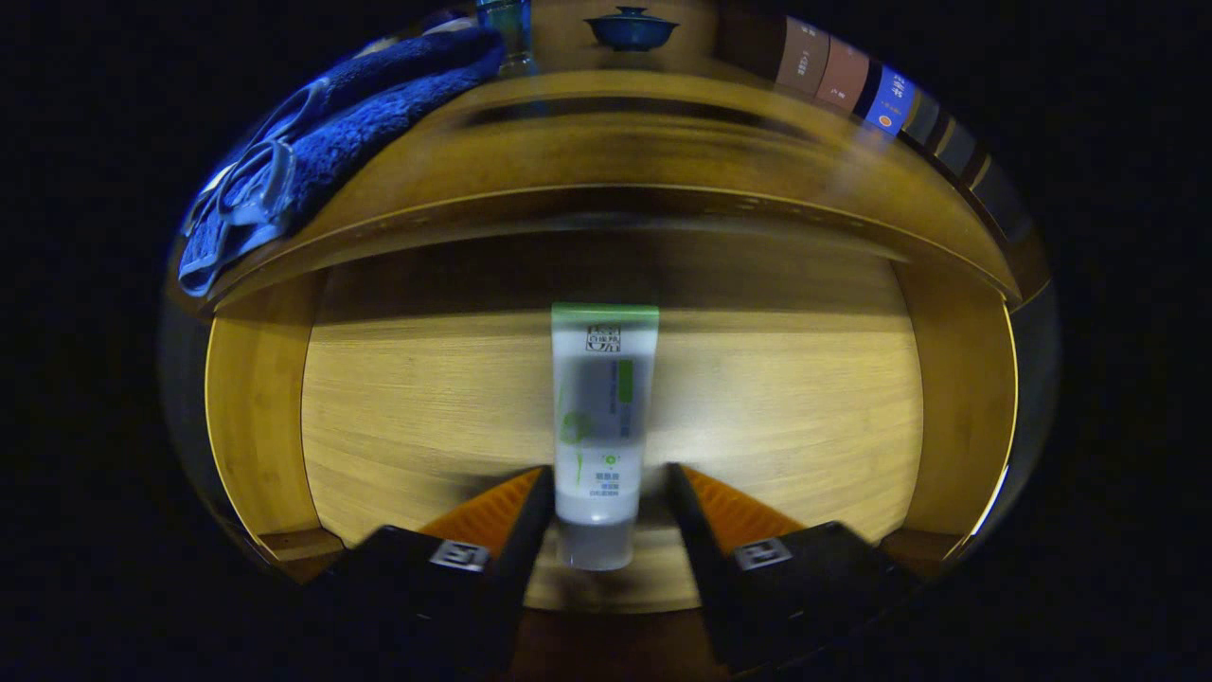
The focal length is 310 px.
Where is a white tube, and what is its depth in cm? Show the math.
Position in the image: (602, 417)
Opposite edges: (555, 437), (645, 437)
Apparent span = 645 - 555 = 90 px
True span ≈ 3.9 cm
Distance = focal length · true span / apparent span = 310 · 3.9 / 90 = 13.4 cm
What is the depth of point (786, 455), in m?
0.152
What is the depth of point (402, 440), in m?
0.151
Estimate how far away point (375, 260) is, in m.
0.166
